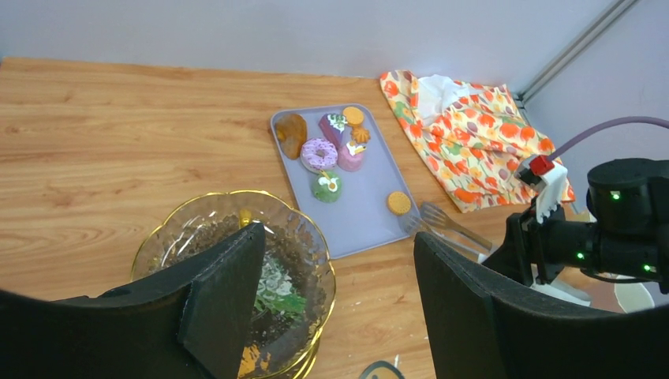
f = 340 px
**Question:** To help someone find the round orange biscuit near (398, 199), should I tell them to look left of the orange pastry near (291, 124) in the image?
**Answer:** no

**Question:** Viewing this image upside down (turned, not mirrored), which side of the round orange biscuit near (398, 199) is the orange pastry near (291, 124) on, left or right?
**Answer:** right

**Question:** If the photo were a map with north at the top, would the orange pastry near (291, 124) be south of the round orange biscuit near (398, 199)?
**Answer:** no

